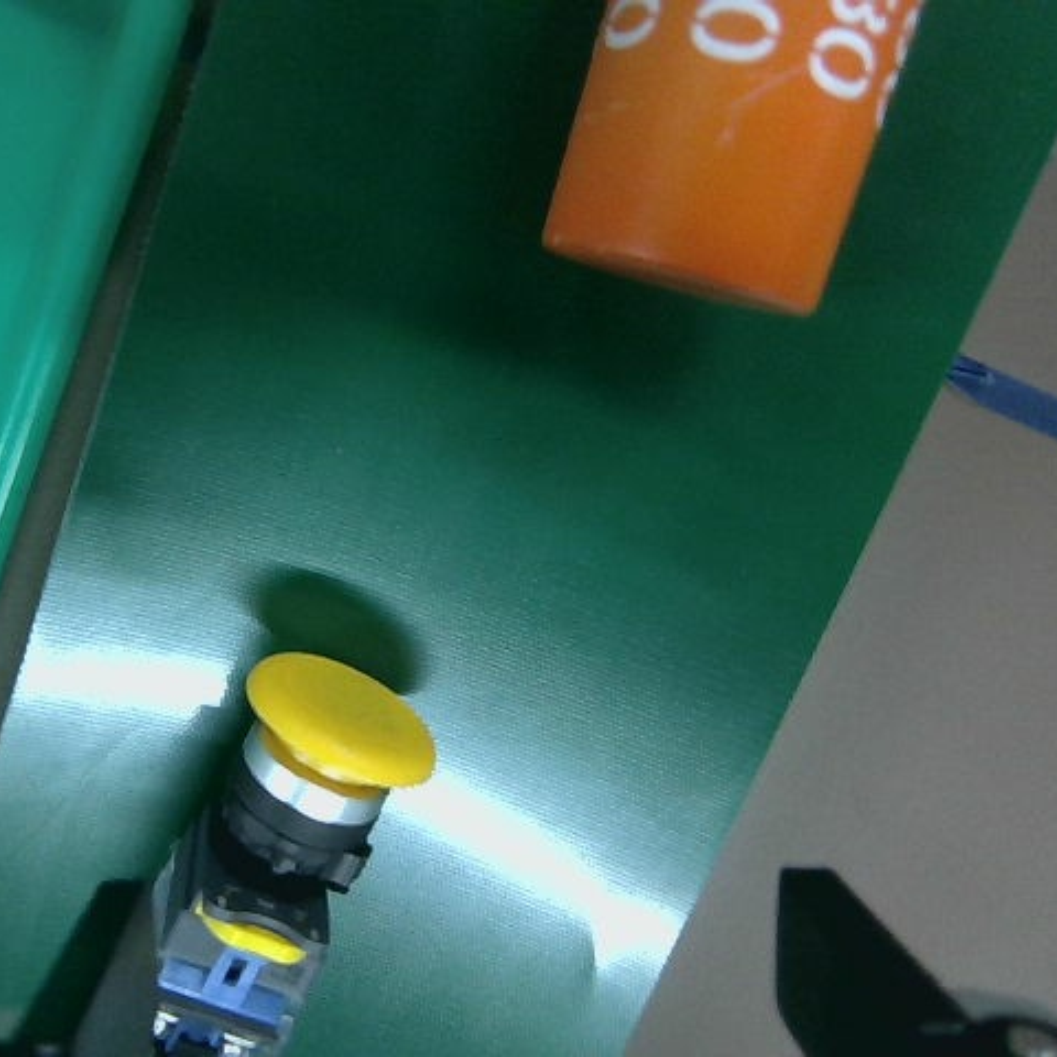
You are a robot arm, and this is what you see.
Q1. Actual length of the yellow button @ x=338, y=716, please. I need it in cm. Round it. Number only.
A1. 4

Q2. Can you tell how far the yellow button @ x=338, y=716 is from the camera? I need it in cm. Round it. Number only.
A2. 19

